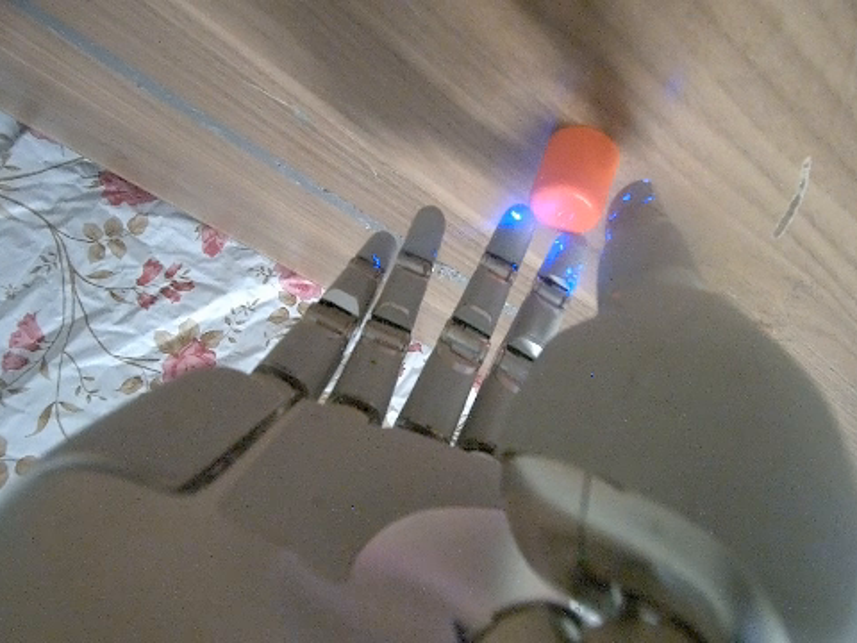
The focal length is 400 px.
What's the actual width across the small orange cap at <574, 174>? Answer in a sentence. -> From the image, the width of the small orange cap at <574, 174> is estimated at 2.3 cm.
